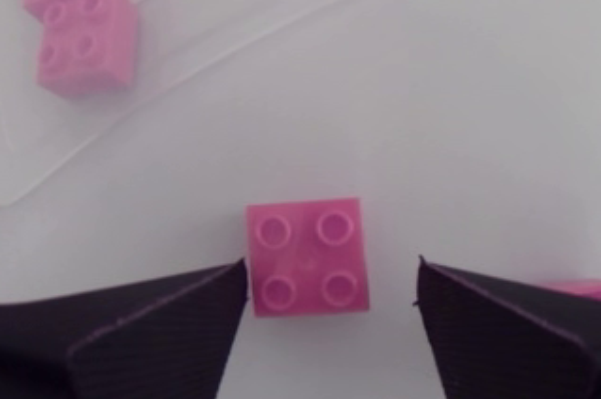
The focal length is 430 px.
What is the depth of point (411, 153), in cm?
13.3
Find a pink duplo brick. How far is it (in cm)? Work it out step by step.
Pixel: (304, 236)
Edge pixels: (251, 262), (364, 254)
Apparent size = √((364 − 251)² + (262 − 254)²) = 113 px
Physical size ≈ 3.0 cm
Distance from the camera = focal length × physical size ÷ apparent size = 430 × 3.0 ÷ 113 = 11.4 cm
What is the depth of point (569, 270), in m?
0.125
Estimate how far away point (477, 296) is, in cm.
7.2
